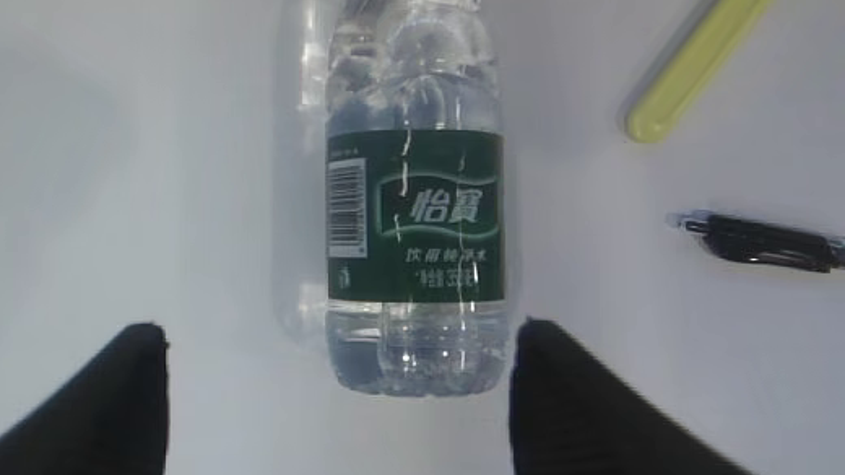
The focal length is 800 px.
Say whether the black pen is less than 20 centimeters from the pincer tips.
no
